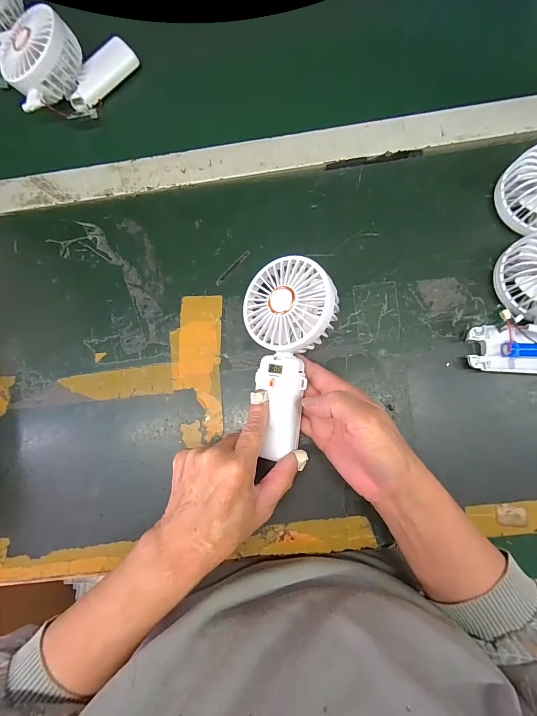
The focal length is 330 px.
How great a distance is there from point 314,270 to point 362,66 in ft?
1.630

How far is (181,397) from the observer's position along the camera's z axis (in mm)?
352

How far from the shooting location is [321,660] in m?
0.208

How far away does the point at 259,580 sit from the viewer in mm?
279

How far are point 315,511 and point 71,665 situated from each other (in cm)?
21.4

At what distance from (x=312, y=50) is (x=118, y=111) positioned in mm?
339

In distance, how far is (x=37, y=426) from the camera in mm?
355

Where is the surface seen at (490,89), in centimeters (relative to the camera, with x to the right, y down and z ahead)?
(31.9, -38.5, 48.1)

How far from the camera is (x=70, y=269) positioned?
14.70 inches

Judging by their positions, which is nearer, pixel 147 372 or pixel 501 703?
pixel 501 703

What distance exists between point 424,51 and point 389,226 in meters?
0.373

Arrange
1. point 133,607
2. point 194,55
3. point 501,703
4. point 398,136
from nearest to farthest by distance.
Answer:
1. point 501,703
2. point 133,607
3. point 398,136
4. point 194,55

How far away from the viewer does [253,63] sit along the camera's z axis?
22.63 inches

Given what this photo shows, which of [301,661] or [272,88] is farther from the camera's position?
[272,88]

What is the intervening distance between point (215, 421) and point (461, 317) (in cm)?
27.4

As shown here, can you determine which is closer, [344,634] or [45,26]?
[344,634]

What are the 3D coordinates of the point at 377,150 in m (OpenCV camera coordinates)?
(0.119, -0.228, 0.367)

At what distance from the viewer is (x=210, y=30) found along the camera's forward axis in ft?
1.764

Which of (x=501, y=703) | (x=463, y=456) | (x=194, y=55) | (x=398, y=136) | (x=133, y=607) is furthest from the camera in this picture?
(x=194, y=55)

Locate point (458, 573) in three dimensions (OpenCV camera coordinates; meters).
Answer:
(0.145, 0.165, 0.255)

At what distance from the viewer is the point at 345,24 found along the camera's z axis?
0.532m

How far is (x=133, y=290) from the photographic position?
14.51 inches

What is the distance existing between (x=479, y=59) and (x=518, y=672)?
2.288 feet
